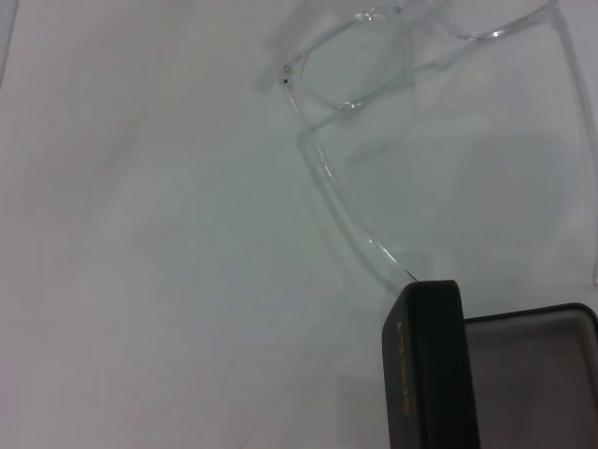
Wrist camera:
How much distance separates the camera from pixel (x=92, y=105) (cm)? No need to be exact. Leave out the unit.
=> 45
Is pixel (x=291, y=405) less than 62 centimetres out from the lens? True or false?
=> True.
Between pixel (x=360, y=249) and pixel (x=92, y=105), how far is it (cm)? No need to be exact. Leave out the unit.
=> 25
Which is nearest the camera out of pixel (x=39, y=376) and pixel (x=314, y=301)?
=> pixel (x=314, y=301)
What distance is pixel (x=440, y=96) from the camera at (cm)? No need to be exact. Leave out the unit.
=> 35
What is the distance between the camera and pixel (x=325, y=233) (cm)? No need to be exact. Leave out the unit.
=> 35
